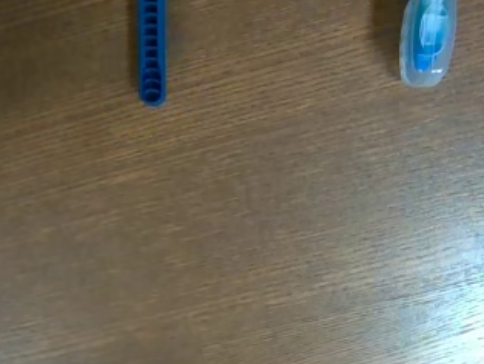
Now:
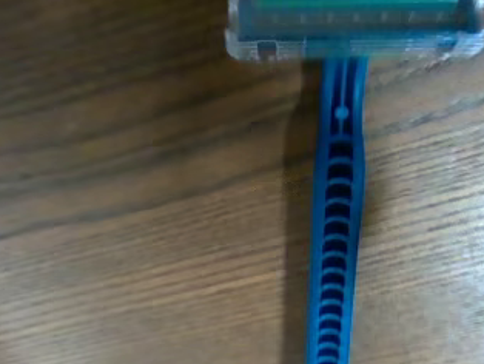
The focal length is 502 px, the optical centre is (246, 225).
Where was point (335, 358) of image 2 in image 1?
[156, 36]
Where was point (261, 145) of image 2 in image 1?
out of view
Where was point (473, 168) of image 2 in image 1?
out of view
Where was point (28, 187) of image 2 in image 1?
out of view
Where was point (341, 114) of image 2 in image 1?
out of view
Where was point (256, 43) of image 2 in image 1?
out of view
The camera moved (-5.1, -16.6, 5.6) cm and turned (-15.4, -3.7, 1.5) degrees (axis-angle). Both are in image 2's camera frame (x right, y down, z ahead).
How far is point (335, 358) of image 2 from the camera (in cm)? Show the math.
In image 1: (156, 36)
Lens distortion: small
Without the rotation = (156, 36) rotated by (15.4, 3.7, -1.5) degrees = (170, -134)
Parallax in y = -134 - 358 = -492 px
Pixels from centre = -134 - 225 = -359 px
Depth = (focal length * move down - pixels from centre * move ahead) / parallax = (502 * (-16.6) - (-359) * 5.6) / (-492) = (-8333.2 - (-2010.4)) / (-492) = -6322.8 / (-492) = 12.9 cm
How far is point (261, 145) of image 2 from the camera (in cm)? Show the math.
In image 1: out of view, so can't triangulate
Depth by eye: about 11.4 cm
